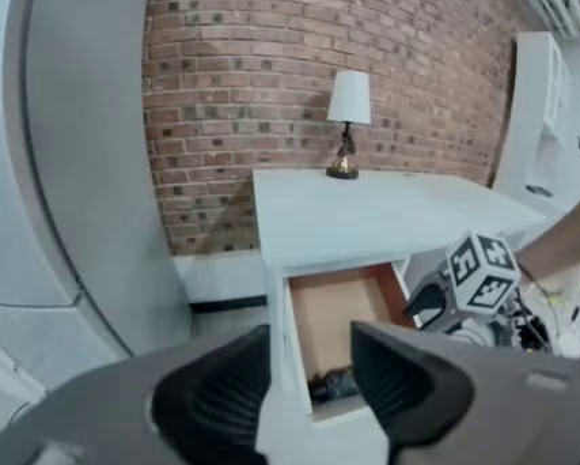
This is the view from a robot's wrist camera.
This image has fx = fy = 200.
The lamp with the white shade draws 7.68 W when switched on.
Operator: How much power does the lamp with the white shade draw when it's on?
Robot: 7.68 W
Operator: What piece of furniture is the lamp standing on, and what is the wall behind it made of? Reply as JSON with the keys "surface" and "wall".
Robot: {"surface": "white desk", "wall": "brick"}
Operator: Tell me the distance from the viewpoint to the spot located at (x=337, y=313). A rough figure will do. Use a full sentence.
Robot: The scene depth at the spot located at (x=337, y=313) is 494 millimeters.
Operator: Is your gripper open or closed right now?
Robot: It is open.
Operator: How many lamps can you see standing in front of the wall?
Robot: There is one lamp.
